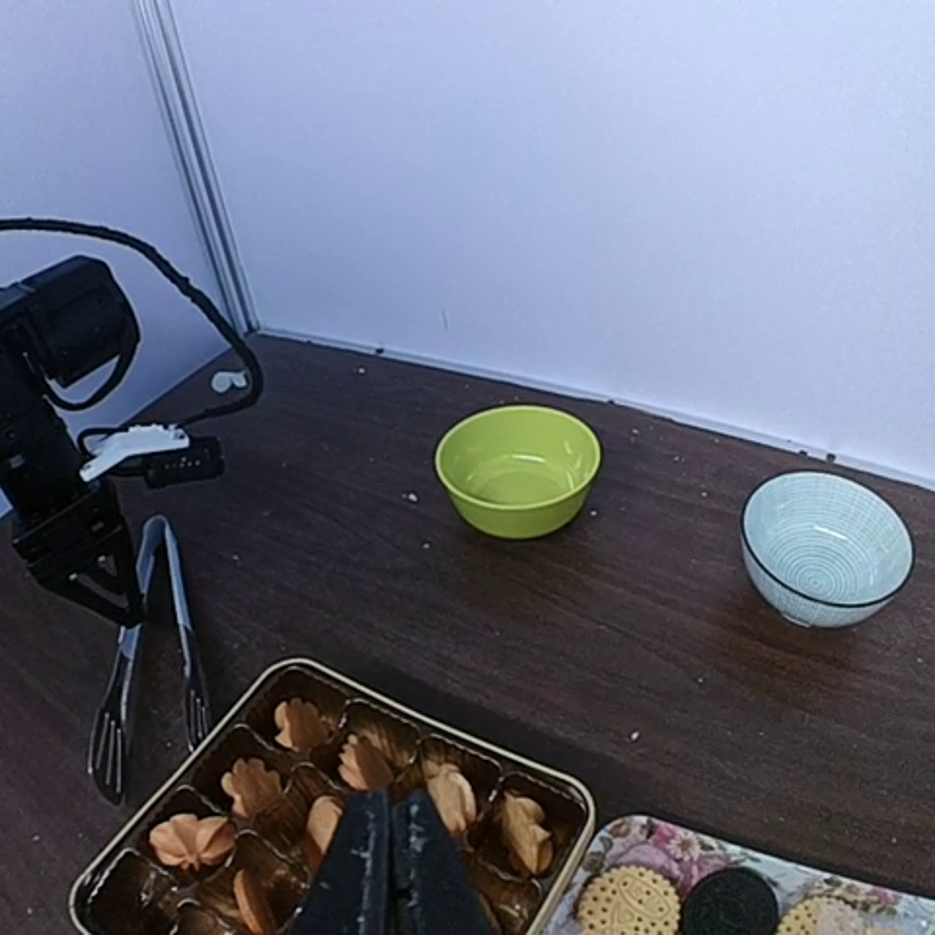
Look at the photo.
How far should the hand move laterally to line up with the lime-green bowl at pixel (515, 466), in inches? Return JSON. Count right as positive. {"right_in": 4}
Teleop check — nudging the hand 8 inches forward, would it still be short of the lime-green bowl? Return JSON. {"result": true}
